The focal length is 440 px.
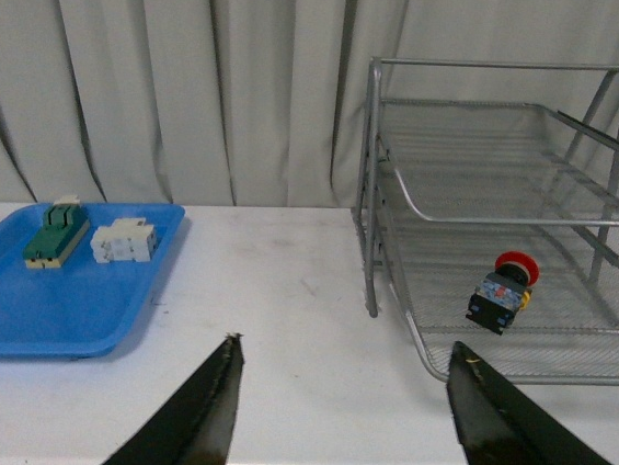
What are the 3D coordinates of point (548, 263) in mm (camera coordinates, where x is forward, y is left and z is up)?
(613, -333, -44)

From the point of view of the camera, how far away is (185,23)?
57.9 centimetres

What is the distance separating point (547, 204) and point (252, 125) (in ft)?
1.496

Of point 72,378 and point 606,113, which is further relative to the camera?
point 606,113

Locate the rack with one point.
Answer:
(463, 213)

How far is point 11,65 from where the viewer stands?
614mm

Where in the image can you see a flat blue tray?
(14, 306)

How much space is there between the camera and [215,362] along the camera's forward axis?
8.7 cm

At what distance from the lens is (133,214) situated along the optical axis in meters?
0.692

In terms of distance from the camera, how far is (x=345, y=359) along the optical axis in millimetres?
450

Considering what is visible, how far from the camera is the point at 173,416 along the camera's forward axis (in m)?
0.071

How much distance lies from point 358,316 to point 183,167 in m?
0.375

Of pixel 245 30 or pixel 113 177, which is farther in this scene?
pixel 113 177

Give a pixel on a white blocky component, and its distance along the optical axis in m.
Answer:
[124,241], 0.587 m

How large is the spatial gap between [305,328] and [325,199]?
0.965ft

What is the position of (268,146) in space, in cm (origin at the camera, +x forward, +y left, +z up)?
(68.0, 6.3, 13.3)

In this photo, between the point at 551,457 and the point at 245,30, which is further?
the point at 245,30

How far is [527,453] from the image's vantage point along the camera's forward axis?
0.227 feet

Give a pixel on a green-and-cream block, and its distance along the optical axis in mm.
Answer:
(55,236), 597 mm

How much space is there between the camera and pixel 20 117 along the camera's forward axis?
25.73 inches

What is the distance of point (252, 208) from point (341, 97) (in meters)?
0.234
